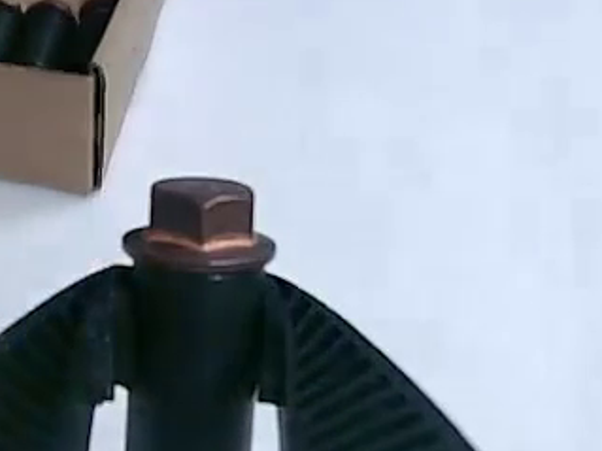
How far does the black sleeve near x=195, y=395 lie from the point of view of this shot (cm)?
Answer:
That's 12.3 cm.
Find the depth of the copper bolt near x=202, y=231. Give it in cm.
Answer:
It's 12.0 cm away.
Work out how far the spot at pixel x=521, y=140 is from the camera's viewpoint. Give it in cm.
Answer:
I'd estimate 32.2 cm.
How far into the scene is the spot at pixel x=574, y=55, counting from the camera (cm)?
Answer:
36.6 cm, roughly.
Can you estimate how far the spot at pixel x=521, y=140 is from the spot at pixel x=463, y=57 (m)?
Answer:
About 0.050 m.
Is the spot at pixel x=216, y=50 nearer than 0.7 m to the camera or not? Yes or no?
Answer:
yes
